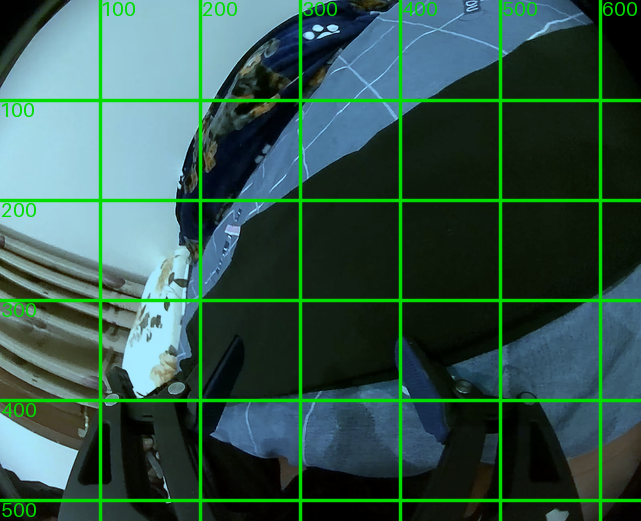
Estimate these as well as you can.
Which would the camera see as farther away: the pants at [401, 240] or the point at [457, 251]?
the pants at [401, 240]
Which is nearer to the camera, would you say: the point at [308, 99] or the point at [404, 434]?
The point at [404, 434], it seems.
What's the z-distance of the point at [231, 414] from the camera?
The camera is 26.5cm from the point at [231, 414].
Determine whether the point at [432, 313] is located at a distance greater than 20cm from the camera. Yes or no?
no
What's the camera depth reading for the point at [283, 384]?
It's 18.9cm away.
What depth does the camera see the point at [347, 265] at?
16.5cm or so.
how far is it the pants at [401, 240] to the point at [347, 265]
roughly 4.4cm
